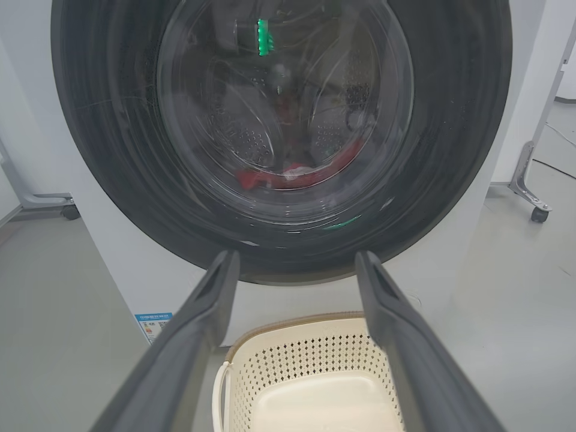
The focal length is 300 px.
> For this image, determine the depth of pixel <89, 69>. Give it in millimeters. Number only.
275
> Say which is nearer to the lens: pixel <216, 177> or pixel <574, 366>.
pixel <216, 177>
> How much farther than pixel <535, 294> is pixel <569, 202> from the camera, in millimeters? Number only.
328
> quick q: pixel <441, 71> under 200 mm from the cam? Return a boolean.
false
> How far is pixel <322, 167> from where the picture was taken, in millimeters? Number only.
422
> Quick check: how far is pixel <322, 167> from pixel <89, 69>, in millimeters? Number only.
287
